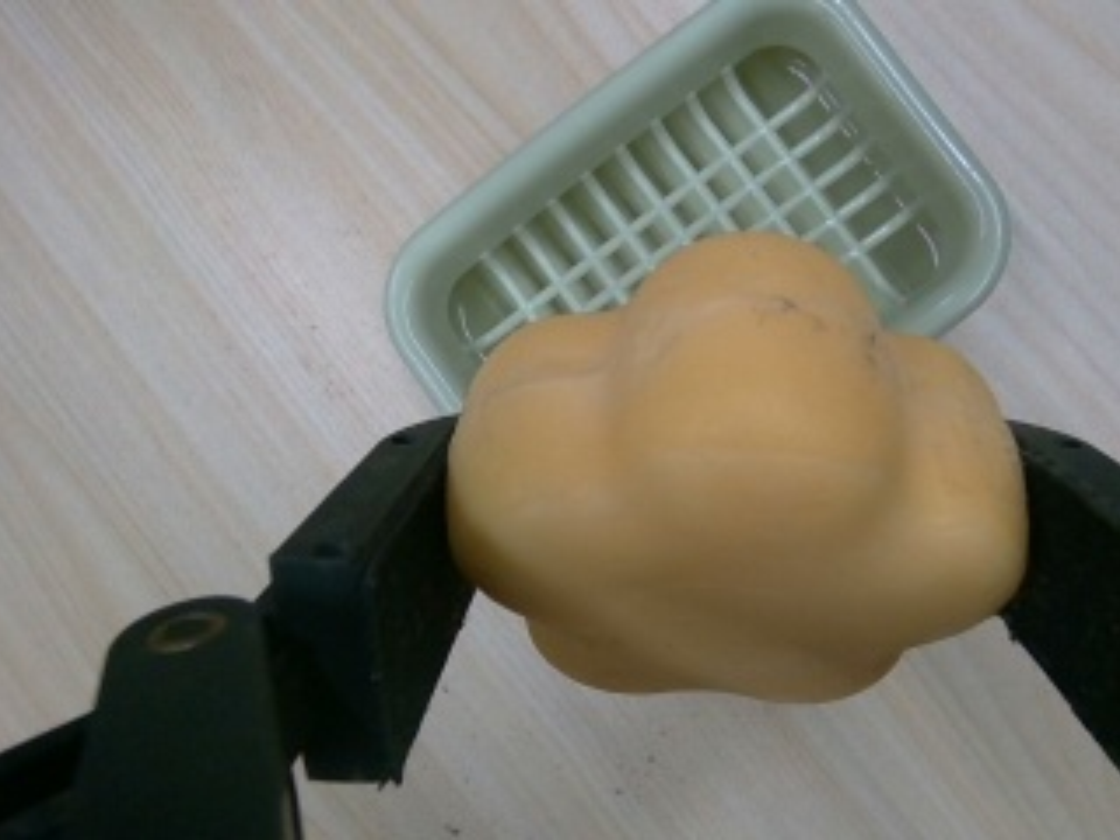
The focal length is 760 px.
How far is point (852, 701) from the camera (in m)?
0.188
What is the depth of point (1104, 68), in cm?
18.2
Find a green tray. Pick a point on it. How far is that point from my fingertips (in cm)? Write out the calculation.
Where the fingertips would meet: at (717, 463), depth ≈ 11.2 cm
Green tray: at (768, 127), depth ≈ 17.5 cm
Ahead = object depth - fingertip depth = 17.5 - 11.2 = 6.3 cm
Right of the fingertips ≈ 1.7 cm
Down from the fingertips ≈ -7.4 cm
Distance = sqrt(ahead^2 + right^2 + down^2) = sqrt(6.3^2 + 1.7^2 + (-7.4)^2) = 9.9 cm
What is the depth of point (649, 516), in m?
0.069
